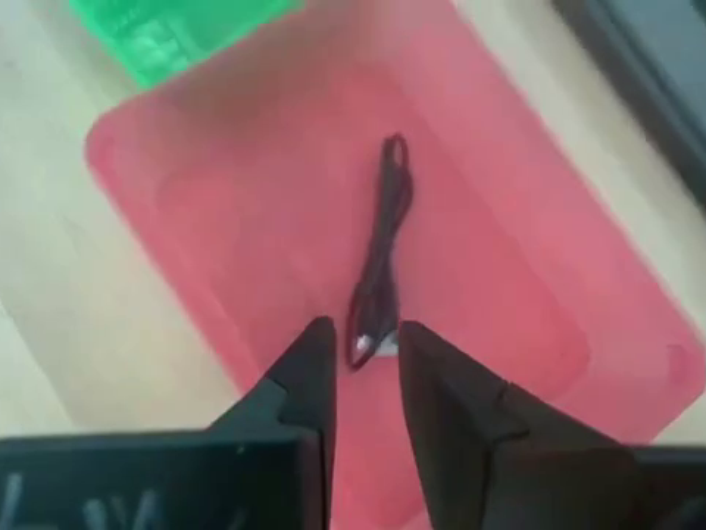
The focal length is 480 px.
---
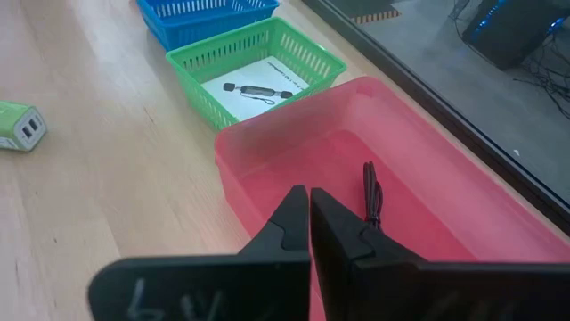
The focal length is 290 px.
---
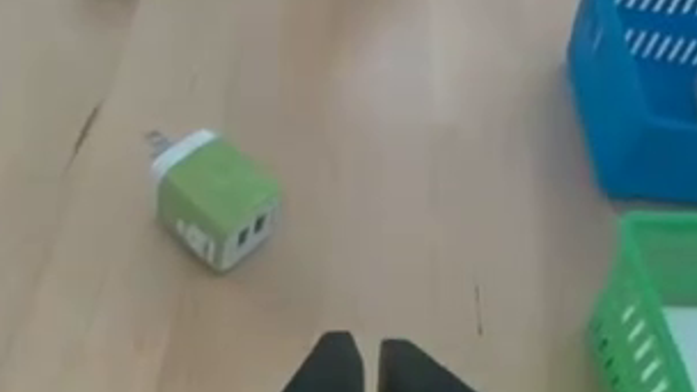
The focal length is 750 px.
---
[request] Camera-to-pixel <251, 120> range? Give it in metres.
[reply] Somewhere near 0.32 m.
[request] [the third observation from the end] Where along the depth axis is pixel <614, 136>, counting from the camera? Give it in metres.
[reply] Pixel <614, 136> sits about 0.32 m away.
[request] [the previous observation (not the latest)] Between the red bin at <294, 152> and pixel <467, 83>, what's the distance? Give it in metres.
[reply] It comes to 2.19 m.
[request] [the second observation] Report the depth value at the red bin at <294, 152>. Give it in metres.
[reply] I'd estimate 0.30 m.
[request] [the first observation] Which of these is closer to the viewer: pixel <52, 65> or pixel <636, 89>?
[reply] That's pixel <52, 65>.
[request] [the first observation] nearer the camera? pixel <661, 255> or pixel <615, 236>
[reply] Closer: pixel <615, 236>
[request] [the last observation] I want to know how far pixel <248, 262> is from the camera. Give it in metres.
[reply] Somewhere near 0.28 m.
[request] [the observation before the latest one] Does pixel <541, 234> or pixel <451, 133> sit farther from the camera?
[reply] Pixel <451, 133>.
